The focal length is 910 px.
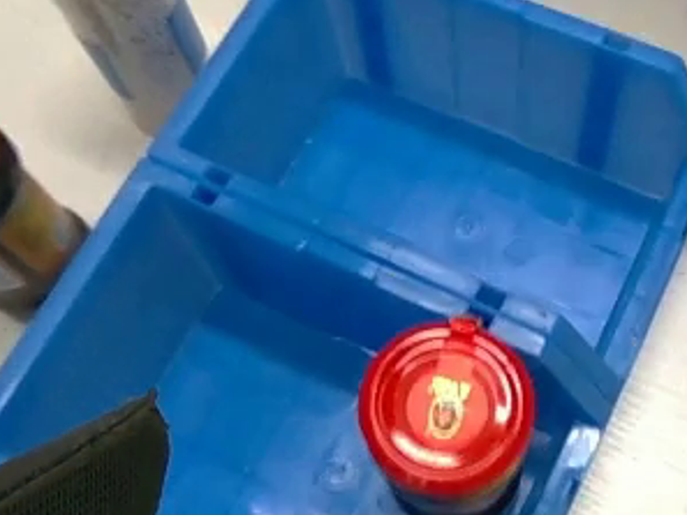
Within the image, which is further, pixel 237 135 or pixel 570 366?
pixel 237 135

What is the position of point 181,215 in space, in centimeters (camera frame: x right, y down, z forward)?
(-7.4, -1.9, 44.1)

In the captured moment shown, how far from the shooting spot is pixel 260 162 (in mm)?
509

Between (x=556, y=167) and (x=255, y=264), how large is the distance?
188mm

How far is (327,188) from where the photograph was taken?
536 millimetres

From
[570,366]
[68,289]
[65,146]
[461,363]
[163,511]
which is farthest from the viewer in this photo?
[65,146]

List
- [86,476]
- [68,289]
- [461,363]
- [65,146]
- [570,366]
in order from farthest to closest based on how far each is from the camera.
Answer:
1. [65,146]
2. [68,289]
3. [570,366]
4. [461,363]
5. [86,476]

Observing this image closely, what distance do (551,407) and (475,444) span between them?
0.316ft

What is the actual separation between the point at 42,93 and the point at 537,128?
12.05 inches

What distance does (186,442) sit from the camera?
1.593 feet

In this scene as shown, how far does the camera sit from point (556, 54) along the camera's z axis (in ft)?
1.454

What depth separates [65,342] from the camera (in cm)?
41.1

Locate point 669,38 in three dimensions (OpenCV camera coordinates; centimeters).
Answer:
(20.2, -13.6, 54.8)

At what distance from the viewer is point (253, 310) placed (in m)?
0.509

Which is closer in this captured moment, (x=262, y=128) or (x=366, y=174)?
(x=262, y=128)

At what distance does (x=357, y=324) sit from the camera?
1.497ft

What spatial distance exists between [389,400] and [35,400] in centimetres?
16.4

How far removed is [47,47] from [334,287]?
298 millimetres

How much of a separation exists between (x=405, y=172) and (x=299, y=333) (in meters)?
0.114

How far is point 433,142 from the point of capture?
539 mm

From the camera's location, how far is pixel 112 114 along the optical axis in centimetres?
58.1

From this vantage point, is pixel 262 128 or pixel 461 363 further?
pixel 262 128

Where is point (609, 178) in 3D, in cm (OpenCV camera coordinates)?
(15.2, -4.5, 50.9)
